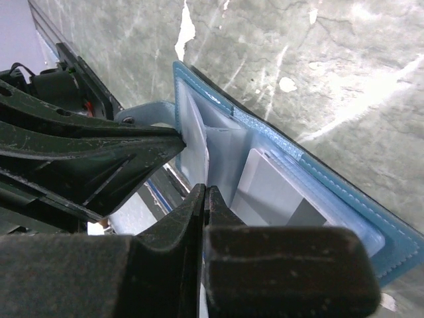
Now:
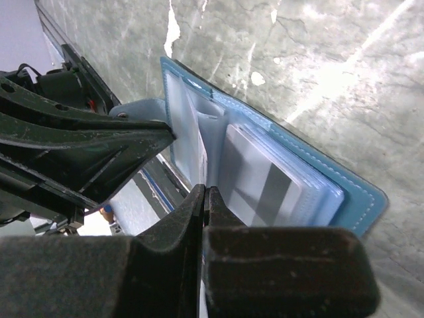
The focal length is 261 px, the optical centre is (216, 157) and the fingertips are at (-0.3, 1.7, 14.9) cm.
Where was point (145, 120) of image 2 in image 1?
[154, 126]
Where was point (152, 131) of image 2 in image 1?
[162, 138]
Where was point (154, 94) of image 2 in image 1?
[160, 97]
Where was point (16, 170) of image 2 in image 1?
[14, 184]
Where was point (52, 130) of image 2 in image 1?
[55, 139]
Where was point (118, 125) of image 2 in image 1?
[125, 132]
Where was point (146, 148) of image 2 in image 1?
[154, 157]
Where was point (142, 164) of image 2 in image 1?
[149, 174]
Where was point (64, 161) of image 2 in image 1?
[67, 172]
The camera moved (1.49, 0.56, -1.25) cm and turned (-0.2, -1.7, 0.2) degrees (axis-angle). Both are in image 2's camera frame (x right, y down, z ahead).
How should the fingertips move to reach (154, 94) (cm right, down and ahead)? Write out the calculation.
Same point in image 1: (160, 97)
Lens distortion: small
Corrected for the turn = (160, 97) rotated by (0.2, 1.7, -0.2) degrees = (168, 97)
Parallax in x = 168 − 154 = 14 px
Pixels from centre = 168 − 216 = -48 px
Depth = (focal length × move right − pixels from centre × move ahead) ÷ parallax = (261 × 1.49 − (-48) × (-1.25)) ÷ 14 = (388.89 − 60) ÷ 14 = 328.89 ÷ 14 = 23.5 cm
Right of the camera = (x − centre x) × depth ÷ focal length = (154 − 216) × 23.5 ÷ 261 = -5.6 cm
Down from the camera = (y − centre y) × depth ÷ focal length = (94 − 157) × 23.5 ÷ 261 = -5.7 cm
From the fingertips = (right, down, depth) − fingertips = (-5.6, -5.7, 23.5) − (-0.3, 1.7, 14.9) = (-5.3, -7.4, 8.6) cm
Would closing now pinch that exact spot? no
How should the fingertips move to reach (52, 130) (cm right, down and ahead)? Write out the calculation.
Same point in image 1: (55, 139)
Lens distortion: small
Corrected for the turn = (55, 139) rotated by (0.2, 1.7, -0.2) degrees = (65, 139)
Parallax in x = 65 − 52 = 13 px
Pixels from centre = 65 − 216 = -151 px
Depth = (focal length × move right − pixels from centre × move ahead) ÷ parallax = (261 × 1.49 − (-151) × (-1.25)) ÷ 13 = (388.89 − 188.75) ÷ 13 = 200.14 ÷ 13 = 15.4 cm
Right of the camera = (x − centre x) × depth ÷ focal length = (52 − 216) × 15.4 ÷ 261 = -9.7 cm
Down from the camera = (y − centre y) × depth ÷ focal length = (130 − 157) × 15.4 ÷ 261 = -1.6 cm
From the fingertips = (right, down, depth) − fingertips = (-9.7, -1.6, 15.4) − (-0.3, 1.7, 14.9) = (-9.4, -3.3, 0.5) cm
Would closing now pinch that exact spot? no
